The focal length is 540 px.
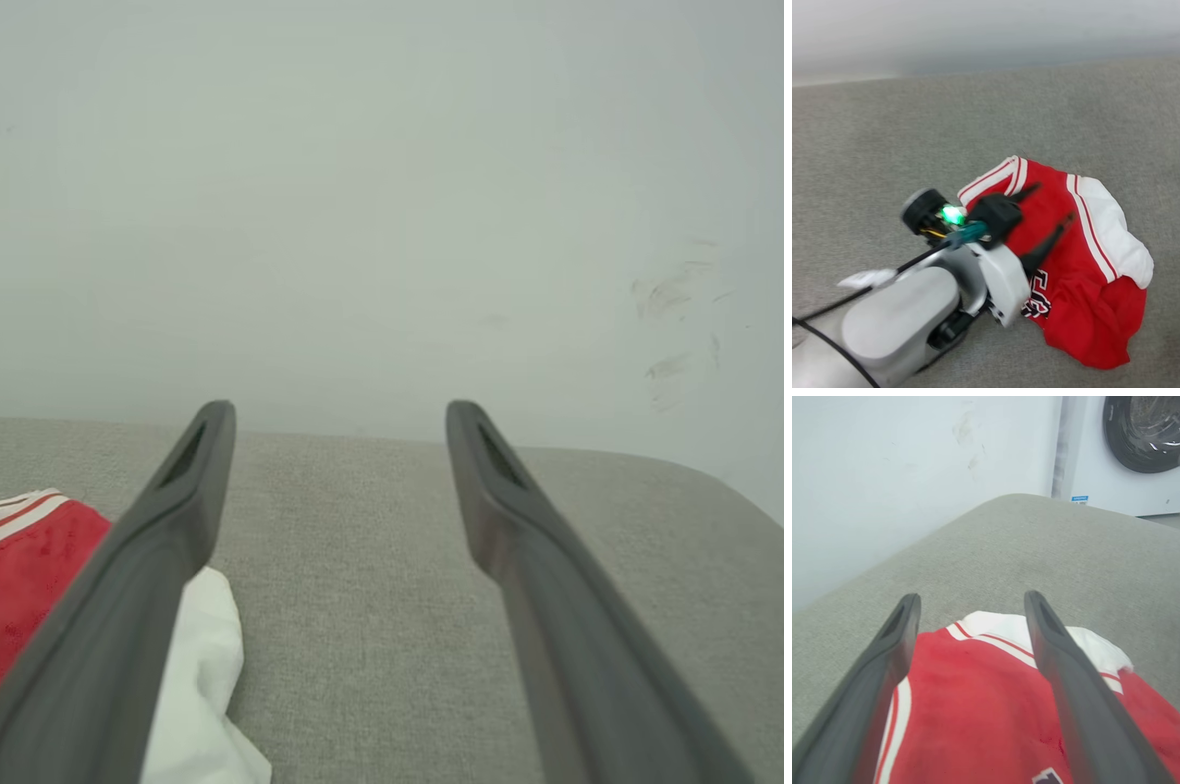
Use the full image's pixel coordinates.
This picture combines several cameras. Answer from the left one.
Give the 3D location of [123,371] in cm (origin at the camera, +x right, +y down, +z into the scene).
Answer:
(-33.6, -2.6, 63.0)

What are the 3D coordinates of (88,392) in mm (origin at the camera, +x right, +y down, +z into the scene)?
(-388, -1, 639)

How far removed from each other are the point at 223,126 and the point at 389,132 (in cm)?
17.2

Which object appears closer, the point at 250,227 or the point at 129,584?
the point at 129,584

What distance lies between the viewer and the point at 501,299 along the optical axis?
0.61 meters

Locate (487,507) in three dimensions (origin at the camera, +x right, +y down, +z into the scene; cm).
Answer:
(1.4, 1.8, 8.4)

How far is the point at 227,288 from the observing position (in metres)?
0.59

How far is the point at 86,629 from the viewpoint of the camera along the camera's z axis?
60 millimetres

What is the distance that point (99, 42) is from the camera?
1.613 ft

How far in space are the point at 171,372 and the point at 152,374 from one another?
0.03 m

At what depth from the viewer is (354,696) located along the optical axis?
23.7cm

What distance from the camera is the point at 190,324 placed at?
2.000 ft

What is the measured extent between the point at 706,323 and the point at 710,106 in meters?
0.23

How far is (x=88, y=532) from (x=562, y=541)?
26.8cm

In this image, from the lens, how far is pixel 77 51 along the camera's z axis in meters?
0.49

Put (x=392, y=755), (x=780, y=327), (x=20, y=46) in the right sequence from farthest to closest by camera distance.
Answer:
(x=780, y=327) > (x=20, y=46) > (x=392, y=755)

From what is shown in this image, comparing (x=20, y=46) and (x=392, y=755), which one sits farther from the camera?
(x=20, y=46)

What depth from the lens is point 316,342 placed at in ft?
2.05

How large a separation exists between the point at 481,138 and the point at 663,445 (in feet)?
1.42

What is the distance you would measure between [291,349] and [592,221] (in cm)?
35.9

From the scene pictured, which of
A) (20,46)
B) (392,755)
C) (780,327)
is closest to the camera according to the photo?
(392,755)

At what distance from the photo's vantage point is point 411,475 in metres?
0.42

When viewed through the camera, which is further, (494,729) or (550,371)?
(550,371)
